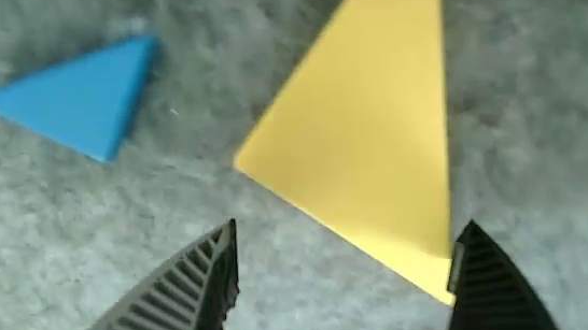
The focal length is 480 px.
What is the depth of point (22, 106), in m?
0.122
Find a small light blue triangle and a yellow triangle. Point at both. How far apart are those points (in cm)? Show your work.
Small light blue triangle: pixel (81, 103), depth ≈ 12.0 cm
Yellow triangle: pixel (377, 130), depth ≈ 12.0 cm
Offset across the image ≈ 7.3 cm
Depth offset = 12.0 − 12.0 = 0.0 cm
Distance = √(offset across the image² + depth offset²) = √(7.3² + 0.0²) = 7.3 cm
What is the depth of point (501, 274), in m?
0.101
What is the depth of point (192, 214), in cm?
14.0
